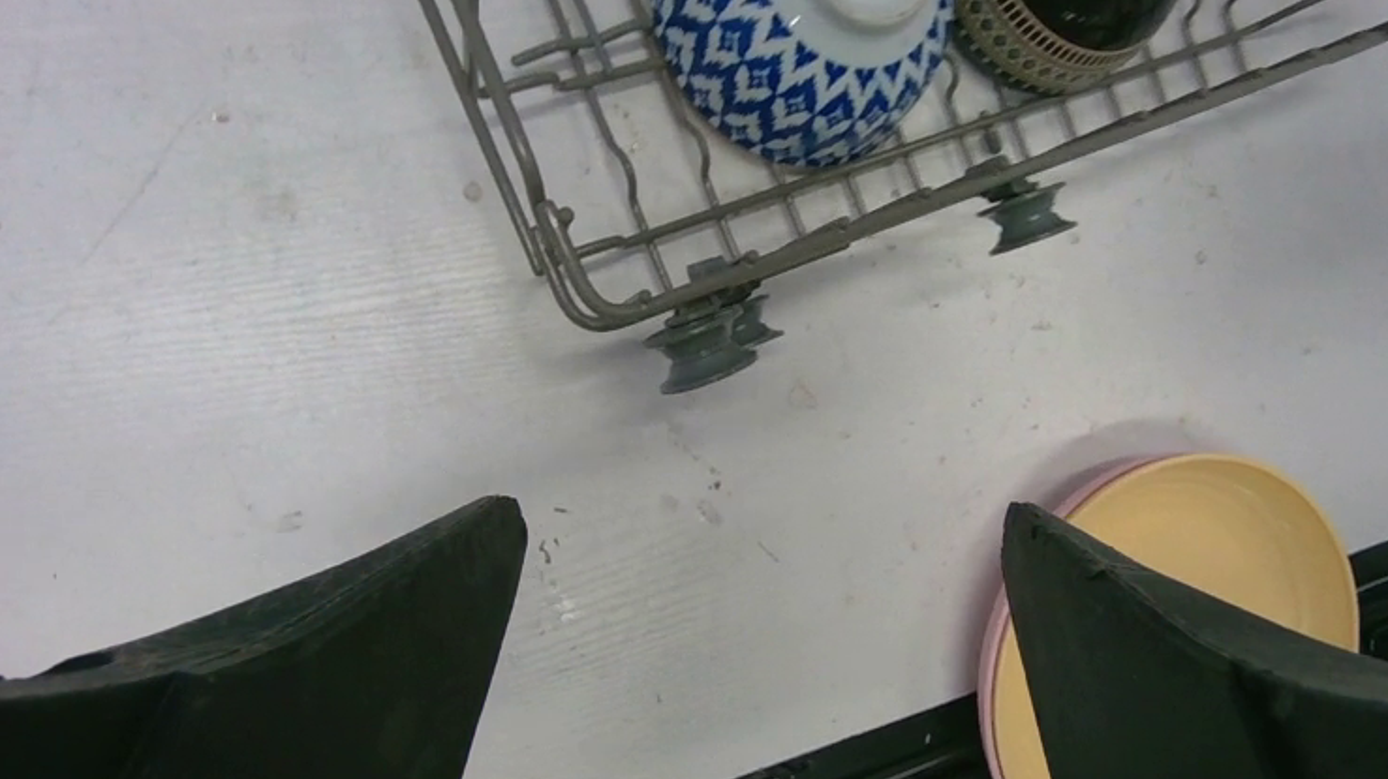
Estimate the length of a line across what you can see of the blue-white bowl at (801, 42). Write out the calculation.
Real span ~ 9.7 cm
Opposite edges: (669, 64), (938, 64)
Span in pixels = 938 - 669 = 269 px
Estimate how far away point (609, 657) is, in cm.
30.7
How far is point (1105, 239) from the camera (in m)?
0.383
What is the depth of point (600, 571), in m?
0.304
